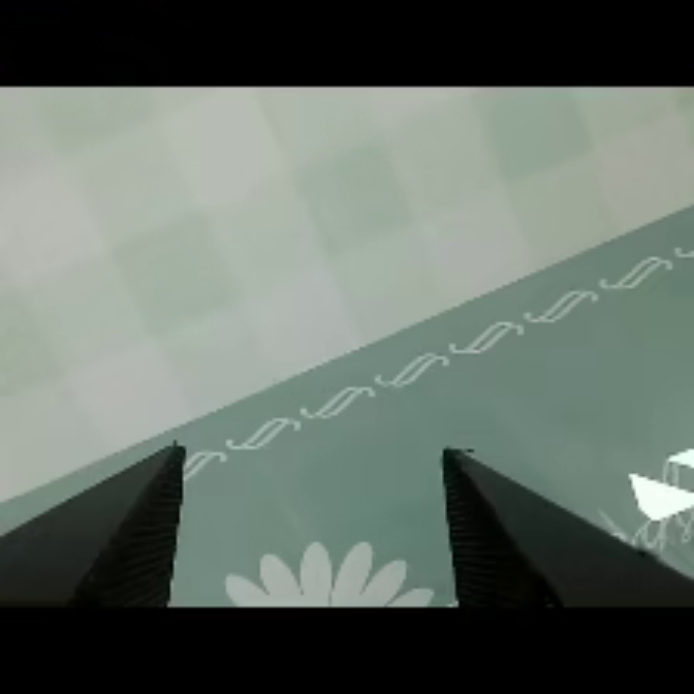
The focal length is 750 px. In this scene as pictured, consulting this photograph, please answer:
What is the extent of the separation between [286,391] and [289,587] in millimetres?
92

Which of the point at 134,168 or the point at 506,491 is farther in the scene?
the point at 134,168

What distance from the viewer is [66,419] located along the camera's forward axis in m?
0.31

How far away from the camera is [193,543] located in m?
0.33

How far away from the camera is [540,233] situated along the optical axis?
310 millimetres

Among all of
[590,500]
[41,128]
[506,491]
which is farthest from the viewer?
[590,500]

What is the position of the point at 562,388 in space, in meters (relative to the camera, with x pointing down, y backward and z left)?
(0.013, -0.327, -0.105)

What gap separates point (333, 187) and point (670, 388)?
0.578 ft

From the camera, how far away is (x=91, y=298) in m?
0.30

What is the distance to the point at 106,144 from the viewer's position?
0.28 m

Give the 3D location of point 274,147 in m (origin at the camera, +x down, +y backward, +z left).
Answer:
(-0.083, -0.291, 0.019)

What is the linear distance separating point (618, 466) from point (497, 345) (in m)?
0.08

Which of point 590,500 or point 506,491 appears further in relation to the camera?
point 590,500

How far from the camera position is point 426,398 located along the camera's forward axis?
12.66 inches

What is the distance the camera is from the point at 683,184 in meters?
0.31

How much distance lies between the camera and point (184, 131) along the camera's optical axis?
0.939 feet

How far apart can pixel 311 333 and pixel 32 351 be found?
4.45 inches

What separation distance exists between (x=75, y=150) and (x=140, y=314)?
67 millimetres

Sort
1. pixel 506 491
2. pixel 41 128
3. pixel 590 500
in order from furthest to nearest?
pixel 590 500
pixel 41 128
pixel 506 491

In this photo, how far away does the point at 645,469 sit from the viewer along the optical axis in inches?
13.44

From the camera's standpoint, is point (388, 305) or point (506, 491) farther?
point (388, 305)

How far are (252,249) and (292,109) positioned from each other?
5.6 cm

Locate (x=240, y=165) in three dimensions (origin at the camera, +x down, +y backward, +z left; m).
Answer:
(-0.076, -0.291, 0.032)
